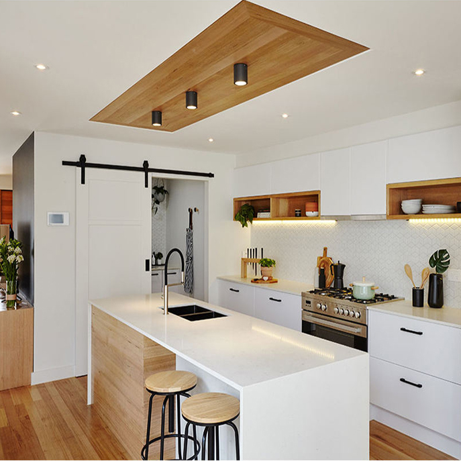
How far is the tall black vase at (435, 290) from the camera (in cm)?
338.3
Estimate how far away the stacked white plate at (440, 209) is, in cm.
332.8
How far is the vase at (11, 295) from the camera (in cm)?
439.5
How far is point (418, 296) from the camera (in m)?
3.456
